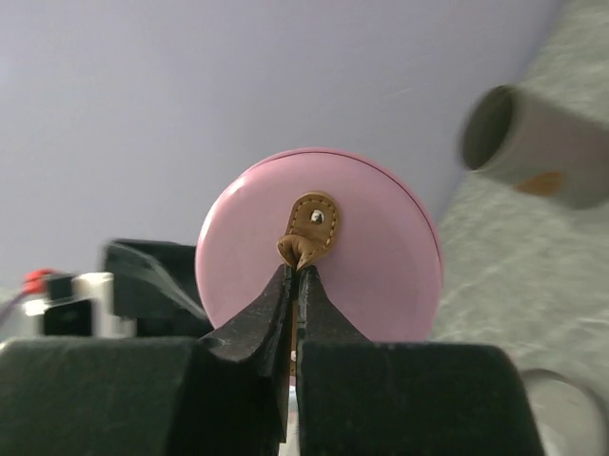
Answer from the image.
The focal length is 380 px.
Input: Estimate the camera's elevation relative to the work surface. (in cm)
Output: It's 41.2 centimeters up.
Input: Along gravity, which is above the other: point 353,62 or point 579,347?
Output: It's point 353,62.
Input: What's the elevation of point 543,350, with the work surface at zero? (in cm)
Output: Its height is 0.0 centimeters.
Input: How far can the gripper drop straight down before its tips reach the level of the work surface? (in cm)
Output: The tips are 37.7 centimeters up.
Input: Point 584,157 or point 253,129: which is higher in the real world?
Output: Point 253,129 is higher.
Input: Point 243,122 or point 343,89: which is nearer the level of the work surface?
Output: Point 343,89 is lower.
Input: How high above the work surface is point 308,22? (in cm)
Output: It's 36.6 centimeters up.
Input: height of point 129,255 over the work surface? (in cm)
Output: It's 46.5 centimeters up.
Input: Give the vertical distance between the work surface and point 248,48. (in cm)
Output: It's 44.4 centimeters up.
